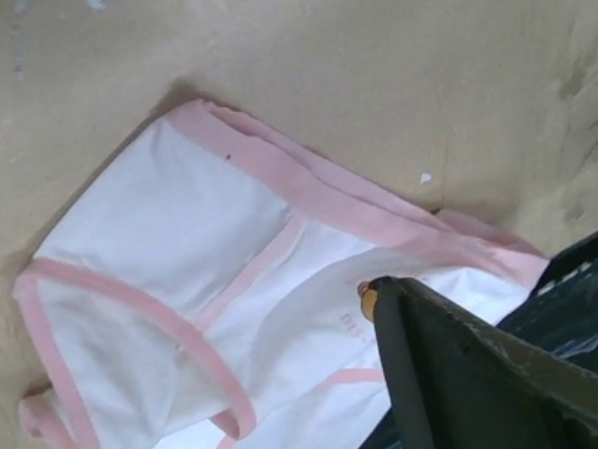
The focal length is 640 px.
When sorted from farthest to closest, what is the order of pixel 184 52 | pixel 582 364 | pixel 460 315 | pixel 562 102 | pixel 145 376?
pixel 582 364, pixel 562 102, pixel 145 376, pixel 184 52, pixel 460 315

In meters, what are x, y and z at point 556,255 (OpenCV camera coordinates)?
(0.140, 0.016, 0.369)

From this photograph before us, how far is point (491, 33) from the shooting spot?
26.5 cm

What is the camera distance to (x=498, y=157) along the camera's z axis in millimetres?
307

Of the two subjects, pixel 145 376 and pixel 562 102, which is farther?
pixel 562 102

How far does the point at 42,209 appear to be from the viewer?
22.0 cm

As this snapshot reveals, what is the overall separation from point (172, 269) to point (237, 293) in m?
0.03

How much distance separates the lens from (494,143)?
0.986ft

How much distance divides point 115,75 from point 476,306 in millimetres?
186

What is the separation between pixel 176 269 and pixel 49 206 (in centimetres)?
5.9

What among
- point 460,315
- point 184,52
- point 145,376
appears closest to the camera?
point 460,315

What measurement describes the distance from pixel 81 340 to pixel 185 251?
0.05m

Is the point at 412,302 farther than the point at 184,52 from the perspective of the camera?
No

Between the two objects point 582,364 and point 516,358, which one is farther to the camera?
point 582,364

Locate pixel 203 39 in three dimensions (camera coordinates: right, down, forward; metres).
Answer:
(-0.033, -0.063, 0.212)

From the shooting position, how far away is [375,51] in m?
0.24

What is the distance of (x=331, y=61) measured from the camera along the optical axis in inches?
9.43

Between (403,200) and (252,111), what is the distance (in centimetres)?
9.1

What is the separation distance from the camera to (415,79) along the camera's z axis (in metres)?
0.26

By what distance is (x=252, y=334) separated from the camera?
274mm

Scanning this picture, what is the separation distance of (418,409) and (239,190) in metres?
0.13

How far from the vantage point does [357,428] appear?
35.1 cm

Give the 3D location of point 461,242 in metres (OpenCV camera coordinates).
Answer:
(0.069, 0.007, 0.289)
